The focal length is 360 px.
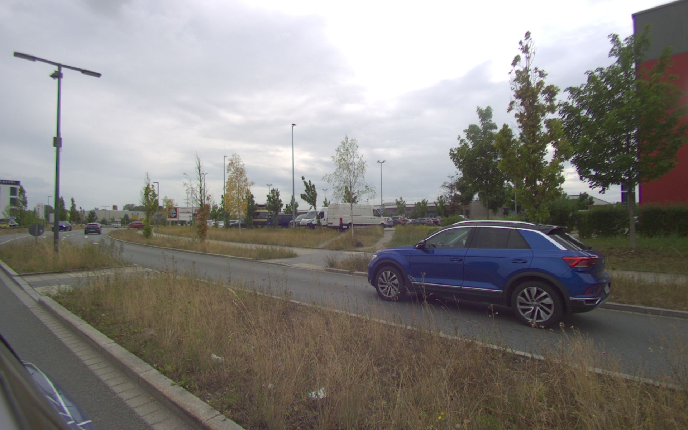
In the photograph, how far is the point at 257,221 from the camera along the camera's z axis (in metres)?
44.9

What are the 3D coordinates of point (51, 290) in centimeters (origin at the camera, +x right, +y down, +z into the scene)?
(-589, 152, 732)

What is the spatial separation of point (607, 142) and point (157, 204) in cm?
2962

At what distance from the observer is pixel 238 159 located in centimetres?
3144

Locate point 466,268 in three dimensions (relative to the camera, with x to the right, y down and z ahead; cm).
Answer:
(211, 87, 589)

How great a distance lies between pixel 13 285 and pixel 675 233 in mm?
23592

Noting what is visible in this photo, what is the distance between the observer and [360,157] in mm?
22630

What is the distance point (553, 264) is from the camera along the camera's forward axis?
5.09 m

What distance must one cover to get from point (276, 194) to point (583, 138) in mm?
29217

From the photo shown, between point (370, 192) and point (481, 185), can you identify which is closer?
point (481, 185)

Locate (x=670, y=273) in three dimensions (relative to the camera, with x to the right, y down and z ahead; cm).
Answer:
(399, 69, 430)

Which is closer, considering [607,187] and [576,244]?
[576,244]

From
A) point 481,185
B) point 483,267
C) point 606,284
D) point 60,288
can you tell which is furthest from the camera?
point 481,185

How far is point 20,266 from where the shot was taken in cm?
1114

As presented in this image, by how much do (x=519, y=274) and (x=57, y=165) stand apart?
1511 cm

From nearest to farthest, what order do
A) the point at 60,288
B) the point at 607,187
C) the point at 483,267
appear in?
1. the point at 483,267
2. the point at 60,288
3. the point at 607,187

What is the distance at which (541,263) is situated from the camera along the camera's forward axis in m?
5.19

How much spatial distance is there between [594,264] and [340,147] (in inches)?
749

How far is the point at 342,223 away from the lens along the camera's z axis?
31612mm

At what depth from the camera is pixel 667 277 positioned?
436cm

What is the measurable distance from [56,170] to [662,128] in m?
21.2

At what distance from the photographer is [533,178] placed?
873 cm

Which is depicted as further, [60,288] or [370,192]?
[370,192]
